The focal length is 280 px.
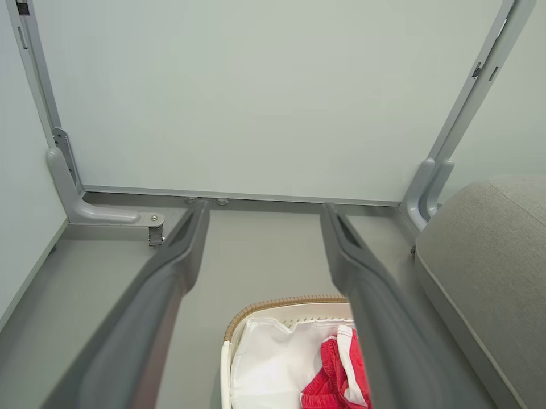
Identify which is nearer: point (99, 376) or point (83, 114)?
point (99, 376)

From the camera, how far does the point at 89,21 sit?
0.514m

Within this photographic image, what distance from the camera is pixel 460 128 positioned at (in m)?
0.770

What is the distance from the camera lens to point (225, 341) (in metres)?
0.382

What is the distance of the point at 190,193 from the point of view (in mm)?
776

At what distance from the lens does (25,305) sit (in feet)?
1.682

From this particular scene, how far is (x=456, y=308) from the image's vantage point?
1.780ft

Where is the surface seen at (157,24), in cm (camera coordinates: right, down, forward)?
(-22.9, -35.9, 53.6)

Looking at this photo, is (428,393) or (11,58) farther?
(11,58)

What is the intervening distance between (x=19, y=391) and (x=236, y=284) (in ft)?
1.426

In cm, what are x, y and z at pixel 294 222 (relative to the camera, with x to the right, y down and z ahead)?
(6.9, 5.7, 86.7)

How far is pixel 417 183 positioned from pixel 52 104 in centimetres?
98.4

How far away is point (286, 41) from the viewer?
1.934 ft

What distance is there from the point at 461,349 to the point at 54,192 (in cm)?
90.5

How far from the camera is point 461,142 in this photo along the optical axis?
2.617 feet

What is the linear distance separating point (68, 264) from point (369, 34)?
86.1cm

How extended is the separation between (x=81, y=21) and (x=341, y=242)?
0.688m

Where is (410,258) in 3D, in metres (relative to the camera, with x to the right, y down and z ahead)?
(0.399, 0.155, 0.803)

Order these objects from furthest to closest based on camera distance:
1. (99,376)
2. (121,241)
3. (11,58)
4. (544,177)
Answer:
(121,241)
(544,177)
(11,58)
(99,376)

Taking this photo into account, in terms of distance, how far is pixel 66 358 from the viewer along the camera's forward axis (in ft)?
1.482

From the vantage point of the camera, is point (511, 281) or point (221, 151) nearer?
point (511, 281)

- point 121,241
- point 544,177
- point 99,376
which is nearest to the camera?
point 99,376

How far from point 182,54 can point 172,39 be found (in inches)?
1.28
